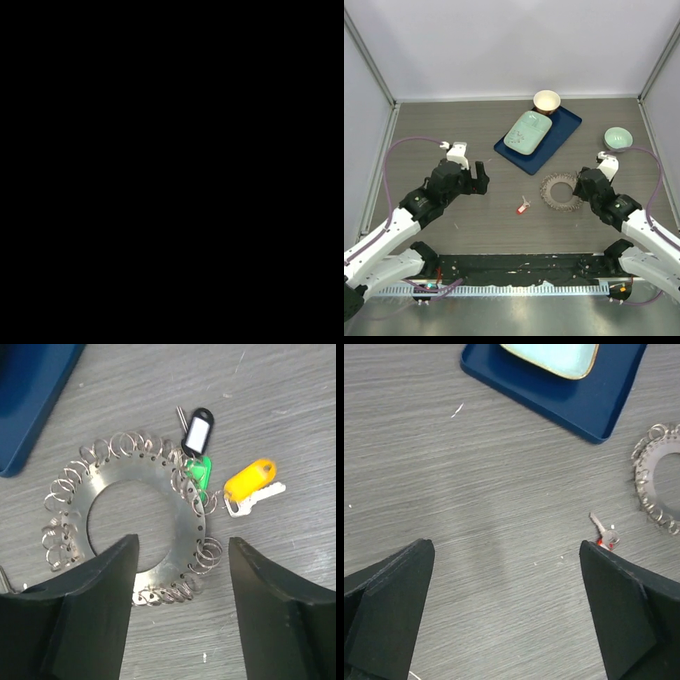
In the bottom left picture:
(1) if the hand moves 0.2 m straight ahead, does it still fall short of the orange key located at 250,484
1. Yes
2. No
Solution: 2
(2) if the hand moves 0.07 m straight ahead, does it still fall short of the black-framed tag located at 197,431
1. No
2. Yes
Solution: 2
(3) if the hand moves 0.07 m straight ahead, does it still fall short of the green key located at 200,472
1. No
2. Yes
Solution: 2
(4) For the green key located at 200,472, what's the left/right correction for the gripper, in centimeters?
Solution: 1.3 cm right
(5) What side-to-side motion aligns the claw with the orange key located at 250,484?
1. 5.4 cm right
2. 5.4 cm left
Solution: 1
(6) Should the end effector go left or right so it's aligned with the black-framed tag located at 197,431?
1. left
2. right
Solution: 2
